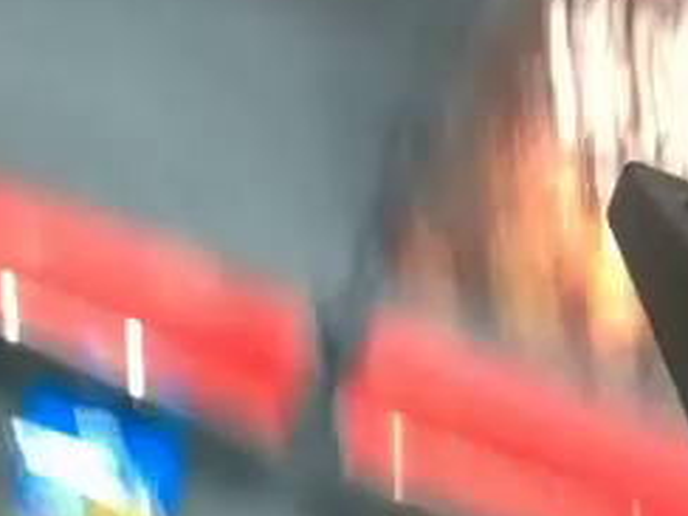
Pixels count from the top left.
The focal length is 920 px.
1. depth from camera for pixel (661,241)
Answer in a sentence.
The depth is 11.7 cm.
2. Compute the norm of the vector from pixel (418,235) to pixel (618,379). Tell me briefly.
8.2 cm
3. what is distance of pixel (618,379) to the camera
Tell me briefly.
Roughly 32.7 cm.
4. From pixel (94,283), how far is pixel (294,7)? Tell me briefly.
~15.0 cm
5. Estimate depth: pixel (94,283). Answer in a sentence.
I'd say 32.2 cm.
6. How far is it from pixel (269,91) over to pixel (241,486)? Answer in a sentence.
I'd say 37.8 cm.
